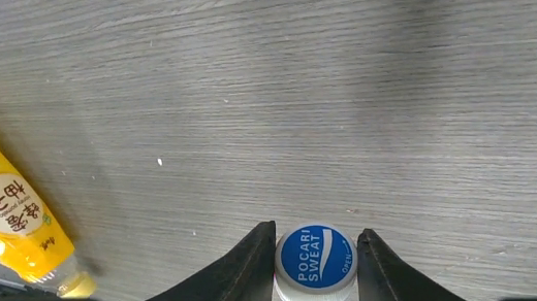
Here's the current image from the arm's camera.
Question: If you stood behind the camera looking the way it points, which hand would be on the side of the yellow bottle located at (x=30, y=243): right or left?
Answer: left

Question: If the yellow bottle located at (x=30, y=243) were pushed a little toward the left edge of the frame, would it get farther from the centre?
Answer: yes

